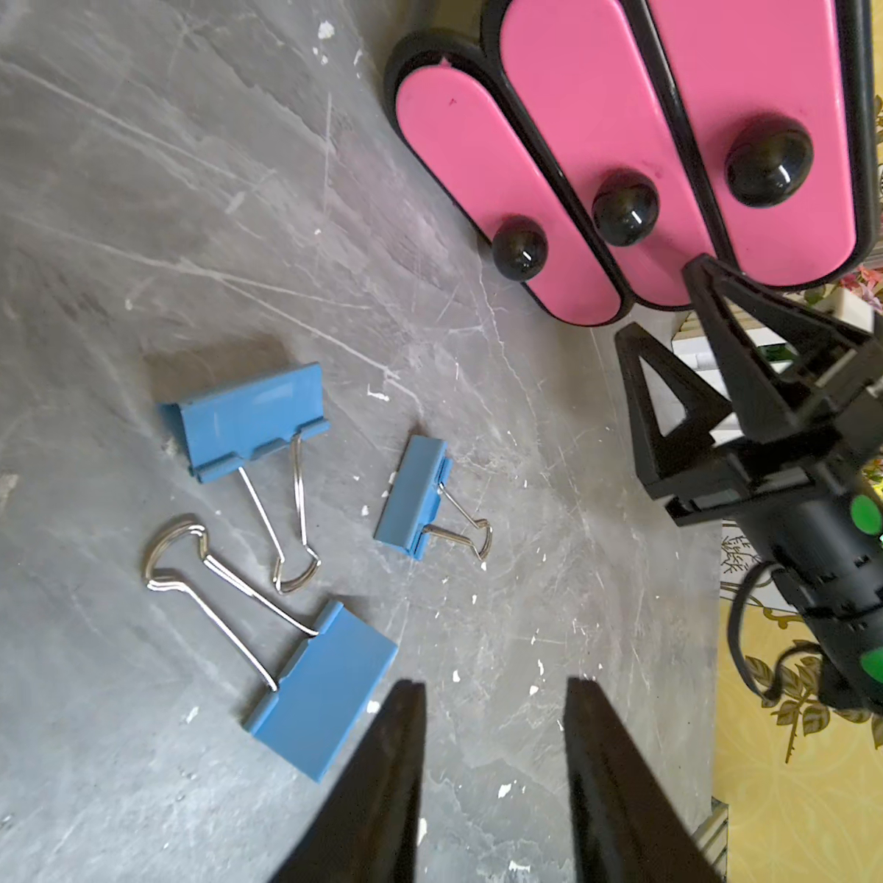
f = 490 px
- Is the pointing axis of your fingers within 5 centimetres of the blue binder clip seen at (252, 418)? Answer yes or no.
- no
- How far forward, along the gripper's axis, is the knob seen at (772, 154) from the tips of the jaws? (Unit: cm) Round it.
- 15 centimetres
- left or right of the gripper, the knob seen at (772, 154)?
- right
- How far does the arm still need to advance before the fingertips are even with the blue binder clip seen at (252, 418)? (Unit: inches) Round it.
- 4 inches
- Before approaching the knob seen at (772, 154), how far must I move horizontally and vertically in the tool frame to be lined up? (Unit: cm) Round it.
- right: 11 centimetres and up: 9 centimetres
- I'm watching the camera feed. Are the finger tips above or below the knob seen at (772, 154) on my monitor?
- below
